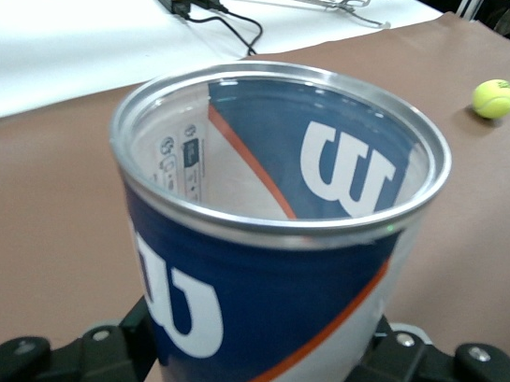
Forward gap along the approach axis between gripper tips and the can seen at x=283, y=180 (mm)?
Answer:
About 12mm
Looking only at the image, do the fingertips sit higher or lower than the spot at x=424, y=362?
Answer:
Higher
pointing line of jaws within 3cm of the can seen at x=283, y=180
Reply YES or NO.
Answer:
NO
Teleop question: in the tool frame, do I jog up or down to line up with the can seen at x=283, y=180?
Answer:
Up
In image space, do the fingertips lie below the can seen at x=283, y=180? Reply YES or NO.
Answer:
YES
